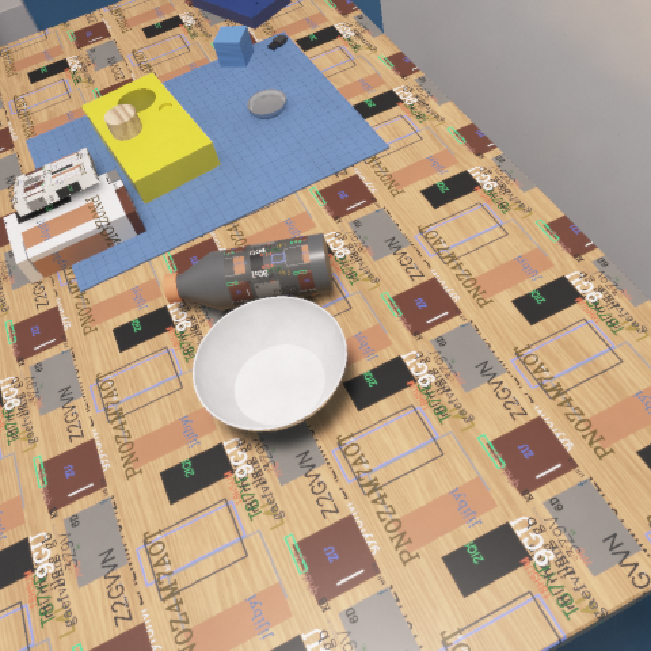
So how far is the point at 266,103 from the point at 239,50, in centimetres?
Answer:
10.1
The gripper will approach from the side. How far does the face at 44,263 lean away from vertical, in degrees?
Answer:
0
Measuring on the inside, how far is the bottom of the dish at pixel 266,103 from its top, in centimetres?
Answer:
0.9
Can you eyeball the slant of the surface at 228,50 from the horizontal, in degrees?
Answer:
90
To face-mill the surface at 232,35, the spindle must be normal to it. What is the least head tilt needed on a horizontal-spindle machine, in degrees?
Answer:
88
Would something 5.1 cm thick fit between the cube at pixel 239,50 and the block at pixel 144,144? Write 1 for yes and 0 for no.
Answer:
1
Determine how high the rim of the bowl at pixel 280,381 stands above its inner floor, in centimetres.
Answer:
4.2
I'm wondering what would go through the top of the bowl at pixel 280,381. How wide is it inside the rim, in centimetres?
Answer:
13.5
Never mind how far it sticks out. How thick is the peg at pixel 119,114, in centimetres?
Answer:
3.9
